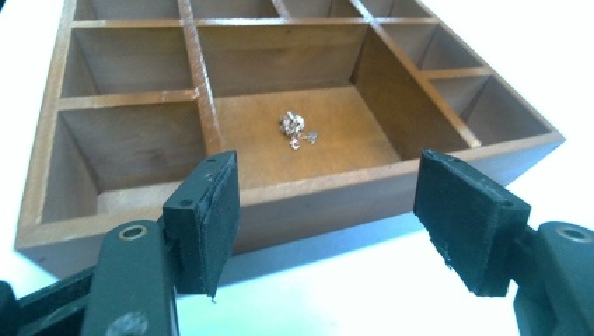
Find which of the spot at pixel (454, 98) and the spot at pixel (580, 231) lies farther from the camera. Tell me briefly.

The spot at pixel (454, 98).

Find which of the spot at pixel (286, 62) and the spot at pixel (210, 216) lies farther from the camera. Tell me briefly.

The spot at pixel (286, 62).

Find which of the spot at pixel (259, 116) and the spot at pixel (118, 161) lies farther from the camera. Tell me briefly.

The spot at pixel (259, 116).

